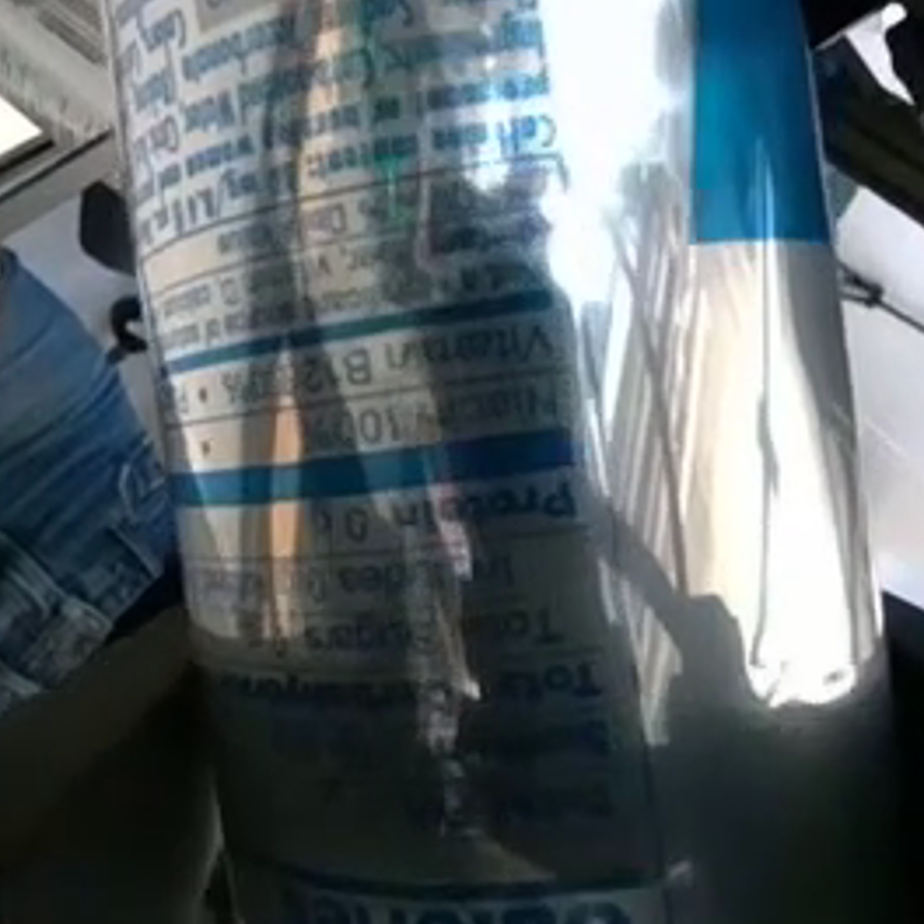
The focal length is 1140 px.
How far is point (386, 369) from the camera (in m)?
0.076
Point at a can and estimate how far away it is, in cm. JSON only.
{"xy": [463, 40], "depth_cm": 7.4}
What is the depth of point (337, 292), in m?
0.077
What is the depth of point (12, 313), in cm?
90.2
